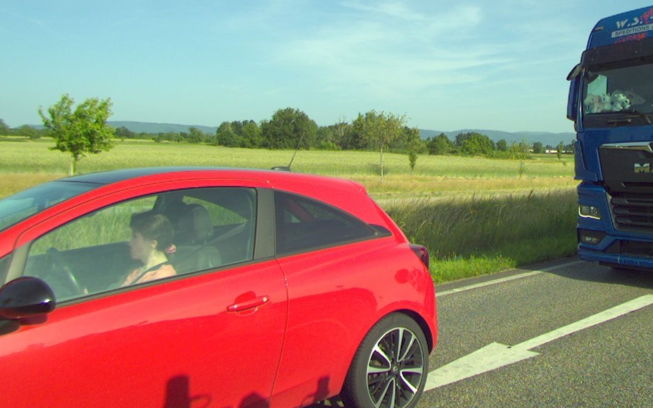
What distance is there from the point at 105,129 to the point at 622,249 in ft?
77.9

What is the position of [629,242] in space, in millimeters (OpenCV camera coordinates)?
(4023, 491, 7069)

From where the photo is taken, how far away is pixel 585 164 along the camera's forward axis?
736cm

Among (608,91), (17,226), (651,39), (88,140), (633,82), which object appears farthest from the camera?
(88,140)

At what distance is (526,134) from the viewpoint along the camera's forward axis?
41.4 meters

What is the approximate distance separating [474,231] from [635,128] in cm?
565

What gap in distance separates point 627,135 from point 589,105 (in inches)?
28.3

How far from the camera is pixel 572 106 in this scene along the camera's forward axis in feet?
25.6

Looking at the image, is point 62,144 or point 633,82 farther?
point 62,144

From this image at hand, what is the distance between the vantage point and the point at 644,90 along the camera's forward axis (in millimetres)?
7937

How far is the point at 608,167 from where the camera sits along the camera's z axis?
23.2ft

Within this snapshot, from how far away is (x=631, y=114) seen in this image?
6.87 m

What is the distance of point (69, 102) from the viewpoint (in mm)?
26623

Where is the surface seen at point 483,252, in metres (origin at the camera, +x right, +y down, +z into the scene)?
(2.75, 0.82, 9.52)

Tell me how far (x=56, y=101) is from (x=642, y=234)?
26.0 metres

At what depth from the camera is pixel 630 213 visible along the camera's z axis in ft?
22.8

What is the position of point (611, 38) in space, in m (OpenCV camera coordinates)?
(3.96, -2.20, 7.24)

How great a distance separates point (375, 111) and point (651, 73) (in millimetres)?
24985

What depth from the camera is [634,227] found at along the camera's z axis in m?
6.90

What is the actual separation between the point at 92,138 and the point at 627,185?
78.3 feet

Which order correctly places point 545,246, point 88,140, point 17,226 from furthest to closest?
point 88,140 → point 545,246 → point 17,226

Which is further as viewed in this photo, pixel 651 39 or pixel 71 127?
pixel 71 127

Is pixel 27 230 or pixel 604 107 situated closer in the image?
pixel 27 230
